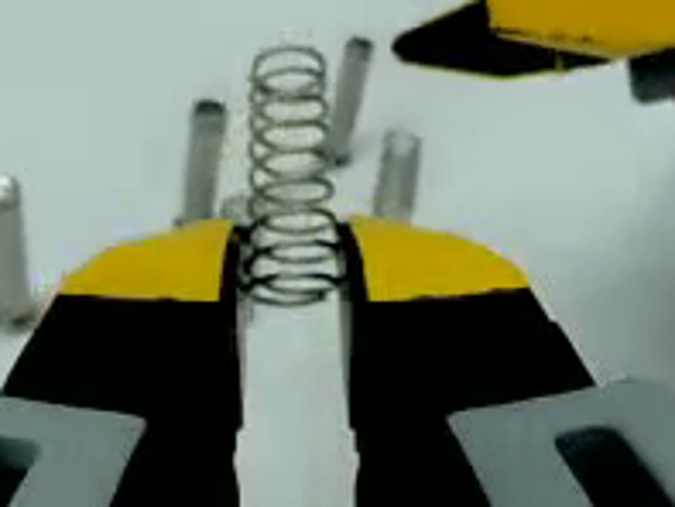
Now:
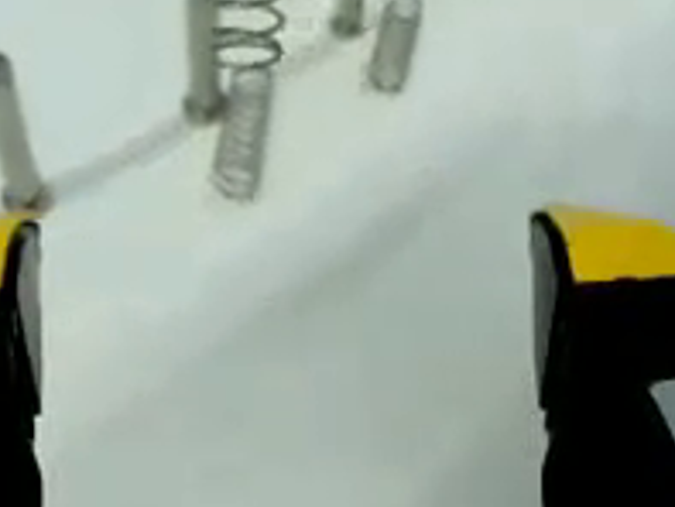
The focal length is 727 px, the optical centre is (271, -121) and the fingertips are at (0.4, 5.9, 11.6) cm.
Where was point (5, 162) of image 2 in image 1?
out of view
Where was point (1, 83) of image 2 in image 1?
[6, 209]
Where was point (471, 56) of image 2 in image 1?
[468, 195]
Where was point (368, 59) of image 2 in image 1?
[371, 193]
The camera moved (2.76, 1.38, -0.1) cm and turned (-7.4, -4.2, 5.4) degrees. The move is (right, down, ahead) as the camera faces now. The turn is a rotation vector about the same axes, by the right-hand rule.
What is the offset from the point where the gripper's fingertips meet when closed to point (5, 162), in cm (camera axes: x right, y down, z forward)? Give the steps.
Same point in image 1: out of view, so can't triangulate
Estimated depth ~ 19.4 cm
Right of the camera ~ -7.9 cm
Down from the camera ~ 8.4 cm
From the fingertips = (right, down, depth) - fingertips = (-7.9, 8.4, 19.4) - (0.4, 5.9, 11.6) = (-8.3, 2.5, 7.8) cm
Between the fingers? no
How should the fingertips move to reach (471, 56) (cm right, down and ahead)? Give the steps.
Same point in image 1: (468, 195)
Lens distortion: too large to triangulate
Estimated depth ~ 28.4 cm
Right of the camera ~ 8.2 cm
Down from the camera ~ 7.2 cm
From the fingertips = (right, down, depth) - fingertips = (8.2, 7.2, 28.4) - (0.4, 5.9, 11.6) = (7.8, 1.3, 16.8) cm
Between the fingers? no
